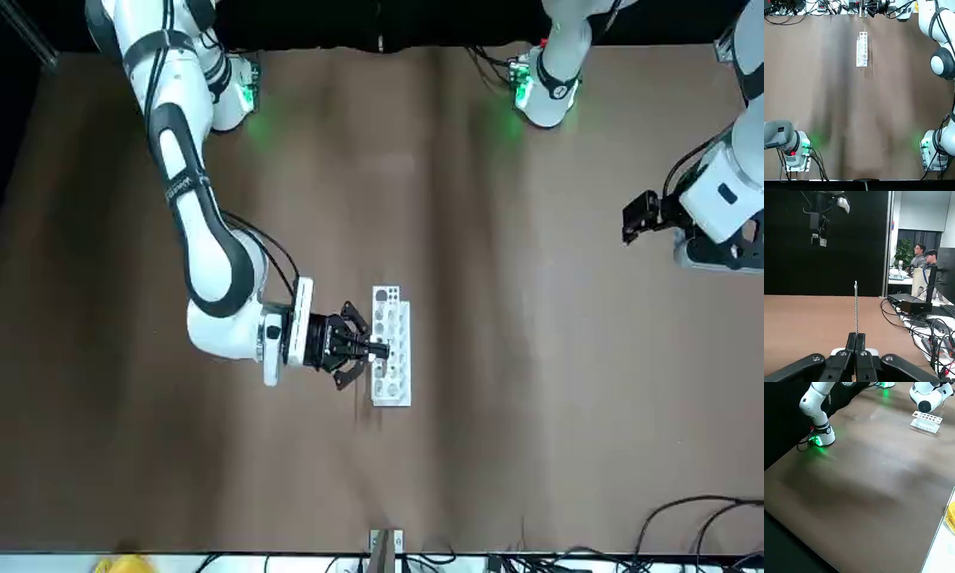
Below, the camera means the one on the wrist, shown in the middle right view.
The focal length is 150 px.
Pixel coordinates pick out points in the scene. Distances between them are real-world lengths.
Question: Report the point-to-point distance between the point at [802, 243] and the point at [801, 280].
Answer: It's about 0.30 meters.

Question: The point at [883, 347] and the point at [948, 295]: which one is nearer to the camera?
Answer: The point at [883, 347], I think.

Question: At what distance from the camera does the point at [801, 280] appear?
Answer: I'd estimate 1.29 meters.

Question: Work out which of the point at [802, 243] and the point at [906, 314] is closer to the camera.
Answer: The point at [906, 314] is closest.

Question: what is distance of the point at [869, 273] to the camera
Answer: I'd estimate 1.30 meters.

